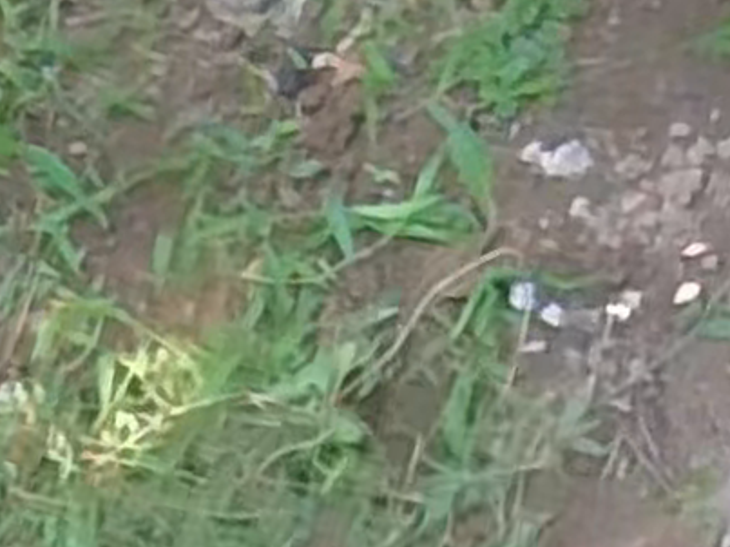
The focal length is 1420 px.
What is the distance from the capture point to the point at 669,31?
0.899 m

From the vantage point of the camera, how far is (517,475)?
2.276 ft

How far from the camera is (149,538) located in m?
0.660

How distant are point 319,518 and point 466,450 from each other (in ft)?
0.264

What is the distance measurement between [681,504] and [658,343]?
0.086 metres

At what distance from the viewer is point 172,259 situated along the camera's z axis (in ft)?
2.690

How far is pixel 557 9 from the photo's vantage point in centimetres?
91.5

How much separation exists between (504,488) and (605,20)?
364 millimetres

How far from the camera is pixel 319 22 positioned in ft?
3.255

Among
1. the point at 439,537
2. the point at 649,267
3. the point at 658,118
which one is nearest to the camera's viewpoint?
the point at 439,537

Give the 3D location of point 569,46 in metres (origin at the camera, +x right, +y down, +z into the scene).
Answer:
(0.132, -0.147, 0.913)

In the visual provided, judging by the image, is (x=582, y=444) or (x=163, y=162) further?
(x=163, y=162)

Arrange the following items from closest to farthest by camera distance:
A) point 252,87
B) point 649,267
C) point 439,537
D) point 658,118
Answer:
point 439,537
point 649,267
point 658,118
point 252,87

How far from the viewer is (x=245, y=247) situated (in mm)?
828

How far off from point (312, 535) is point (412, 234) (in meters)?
0.198

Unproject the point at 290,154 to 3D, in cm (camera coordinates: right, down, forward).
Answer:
(-4.7, -7.5, 89.5)

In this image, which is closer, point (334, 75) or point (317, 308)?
point (317, 308)

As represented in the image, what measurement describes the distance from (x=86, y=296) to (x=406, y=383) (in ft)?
0.622

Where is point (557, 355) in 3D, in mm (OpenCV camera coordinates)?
(99, 42, 739)

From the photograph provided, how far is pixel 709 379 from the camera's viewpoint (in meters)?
0.704

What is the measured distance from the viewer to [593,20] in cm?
92.6

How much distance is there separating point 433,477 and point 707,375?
14.4cm

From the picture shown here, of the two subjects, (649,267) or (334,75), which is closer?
(649,267)
